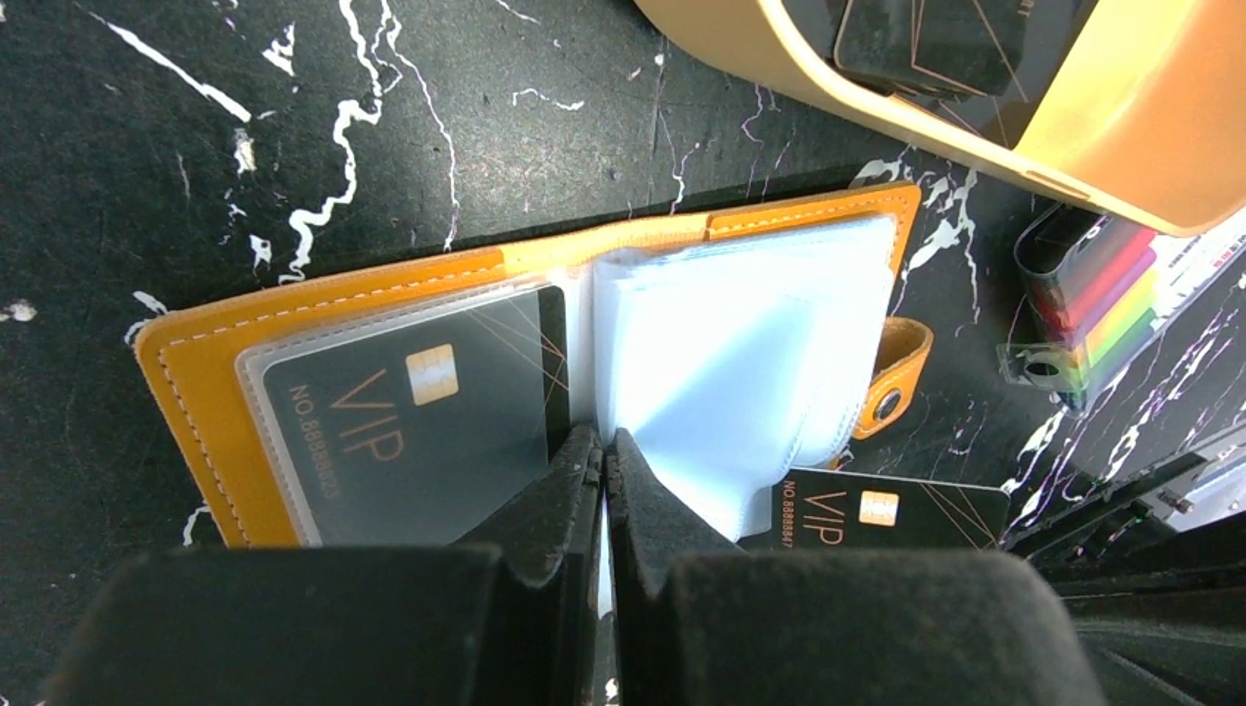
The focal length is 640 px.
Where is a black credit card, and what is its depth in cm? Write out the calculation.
Position in the image: (836, 508)
Endpoints: (772, 509), (1007, 509)
Size in the image = 1007 - 772 = 235 px
Actual size ≈ 5.5 cm
Distance = focal length · actual size / size in the image = 640 · 5.5 / 235 = 15.0 cm
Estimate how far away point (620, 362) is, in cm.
13.0
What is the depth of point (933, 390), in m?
0.218
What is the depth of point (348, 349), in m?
0.106
